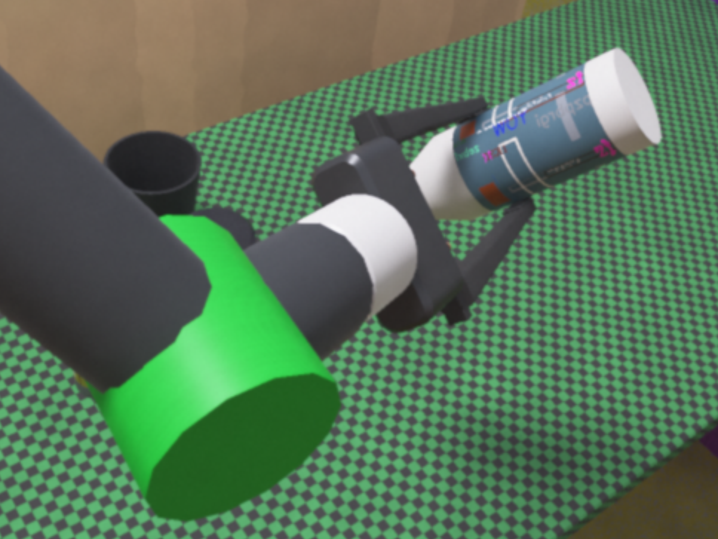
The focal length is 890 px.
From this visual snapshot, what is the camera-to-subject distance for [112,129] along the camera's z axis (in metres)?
1.25

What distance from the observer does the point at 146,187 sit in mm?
848

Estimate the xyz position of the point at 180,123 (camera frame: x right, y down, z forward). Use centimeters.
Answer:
(-26.7, -21.7, 131.9)

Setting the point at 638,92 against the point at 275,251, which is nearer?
the point at 275,251

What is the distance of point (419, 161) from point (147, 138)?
1.304ft

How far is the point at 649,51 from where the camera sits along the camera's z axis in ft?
3.98

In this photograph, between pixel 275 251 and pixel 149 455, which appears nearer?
pixel 149 455

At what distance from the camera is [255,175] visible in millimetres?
949

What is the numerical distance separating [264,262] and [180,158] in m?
0.58

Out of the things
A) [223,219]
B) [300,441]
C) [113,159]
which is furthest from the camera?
[113,159]

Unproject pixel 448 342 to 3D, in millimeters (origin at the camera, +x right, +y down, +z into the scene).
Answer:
(82, 67, 827)

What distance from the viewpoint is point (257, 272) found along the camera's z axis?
0.857ft

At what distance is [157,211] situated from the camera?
0.78 m

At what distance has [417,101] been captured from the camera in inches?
42.25

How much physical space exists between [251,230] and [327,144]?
30.0cm

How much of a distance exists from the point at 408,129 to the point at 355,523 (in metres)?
0.40

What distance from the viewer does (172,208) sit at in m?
0.78
